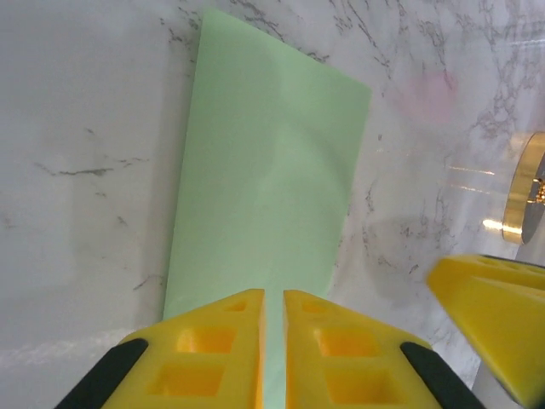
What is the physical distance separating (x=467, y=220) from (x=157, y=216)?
315mm

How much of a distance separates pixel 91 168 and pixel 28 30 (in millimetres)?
33

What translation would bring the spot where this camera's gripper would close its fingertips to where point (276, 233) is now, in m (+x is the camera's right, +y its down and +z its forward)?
(0.001, -0.016, 0.048)

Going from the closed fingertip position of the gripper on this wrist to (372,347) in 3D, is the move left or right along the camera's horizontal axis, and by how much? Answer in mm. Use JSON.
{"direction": "right", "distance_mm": 19}

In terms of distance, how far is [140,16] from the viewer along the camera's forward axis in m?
0.088

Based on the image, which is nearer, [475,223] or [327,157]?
[327,157]

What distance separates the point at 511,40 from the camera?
28.2 cm

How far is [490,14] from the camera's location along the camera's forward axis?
24.0 cm

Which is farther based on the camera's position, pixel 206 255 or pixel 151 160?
pixel 206 255

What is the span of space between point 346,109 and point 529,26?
28.0 centimetres

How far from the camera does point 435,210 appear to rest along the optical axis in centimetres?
26.0

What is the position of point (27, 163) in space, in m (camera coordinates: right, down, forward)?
(-0.058, -0.010, 0.079)

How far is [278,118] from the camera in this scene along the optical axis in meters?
0.129

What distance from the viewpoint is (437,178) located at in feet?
0.808

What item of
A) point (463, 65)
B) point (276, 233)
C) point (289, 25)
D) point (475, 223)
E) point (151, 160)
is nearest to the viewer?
point (151, 160)

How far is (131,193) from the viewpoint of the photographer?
98mm

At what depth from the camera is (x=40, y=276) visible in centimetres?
8.7

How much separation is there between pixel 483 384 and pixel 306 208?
647 millimetres

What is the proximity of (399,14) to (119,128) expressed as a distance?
0.149 m

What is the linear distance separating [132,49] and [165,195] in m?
0.042

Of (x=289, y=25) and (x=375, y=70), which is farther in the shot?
(x=375, y=70)

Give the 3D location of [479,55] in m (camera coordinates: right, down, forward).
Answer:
(0.154, -0.109, 0.244)

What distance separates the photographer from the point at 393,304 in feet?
0.817

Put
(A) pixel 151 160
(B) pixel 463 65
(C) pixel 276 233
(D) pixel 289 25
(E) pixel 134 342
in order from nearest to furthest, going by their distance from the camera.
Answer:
(E) pixel 134 342
(A) pixel 151 160
(D) pixel 289 25
(C) pixel 276 233
(B) pixel 463 65

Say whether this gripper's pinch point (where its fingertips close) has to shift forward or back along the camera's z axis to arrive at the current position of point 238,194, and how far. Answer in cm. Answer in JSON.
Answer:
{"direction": "forward", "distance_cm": 3.0}

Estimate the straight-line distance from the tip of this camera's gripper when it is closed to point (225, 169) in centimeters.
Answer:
5.0

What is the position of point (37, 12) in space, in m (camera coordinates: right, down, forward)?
(-0.052, -0.043, 0.074)
